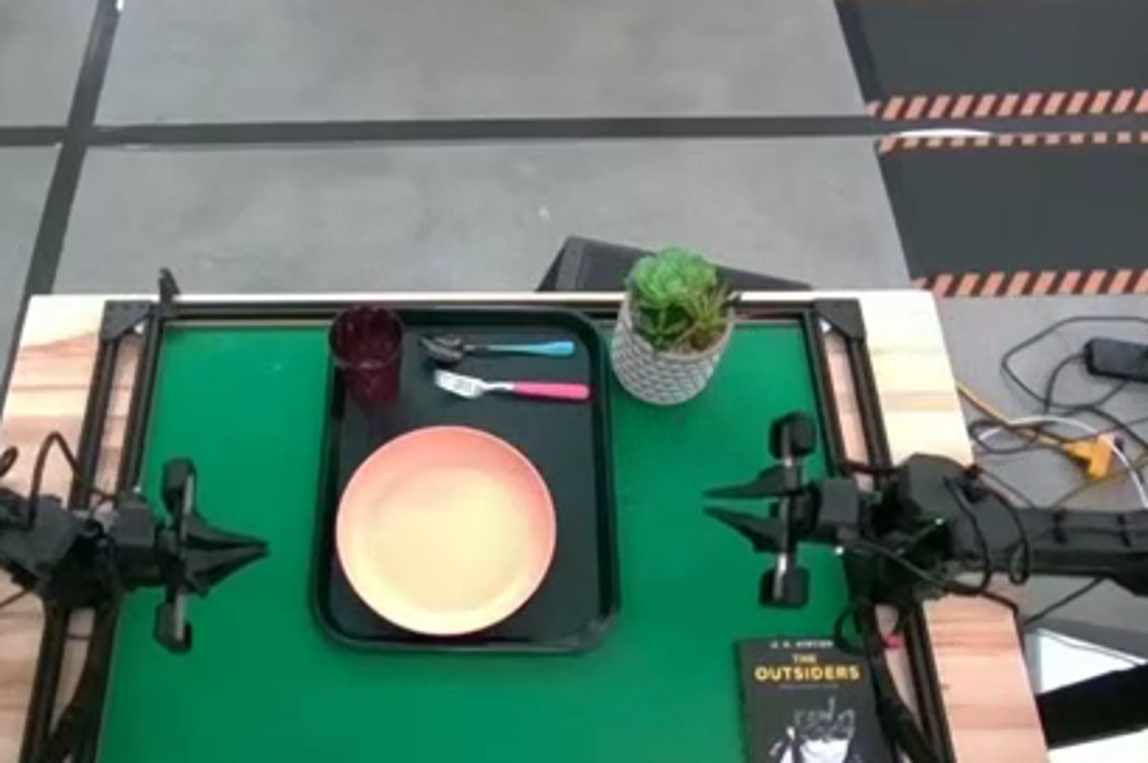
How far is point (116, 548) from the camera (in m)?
0.841
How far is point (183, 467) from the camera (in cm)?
87.9
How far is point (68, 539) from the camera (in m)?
0.779
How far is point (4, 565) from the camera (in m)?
0.813
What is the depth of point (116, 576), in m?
0.834
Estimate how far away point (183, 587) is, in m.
0.845
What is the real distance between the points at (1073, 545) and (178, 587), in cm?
85.1
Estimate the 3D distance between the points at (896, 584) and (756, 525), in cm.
19.6
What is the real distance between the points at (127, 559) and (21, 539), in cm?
8.9
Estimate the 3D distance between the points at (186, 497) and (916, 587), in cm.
74.7
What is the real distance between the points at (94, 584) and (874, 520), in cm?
73.9
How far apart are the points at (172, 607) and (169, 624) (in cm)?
1.6
